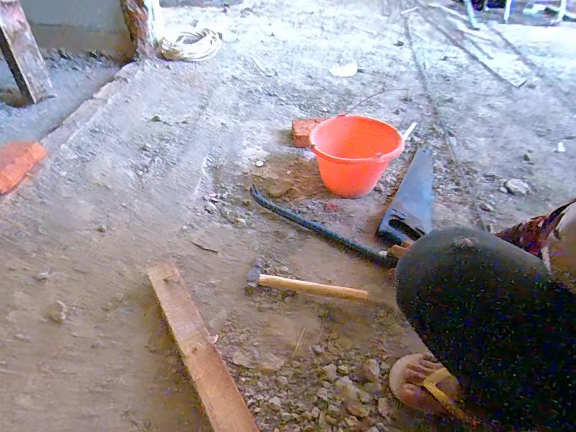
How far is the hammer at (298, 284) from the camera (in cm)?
66.9
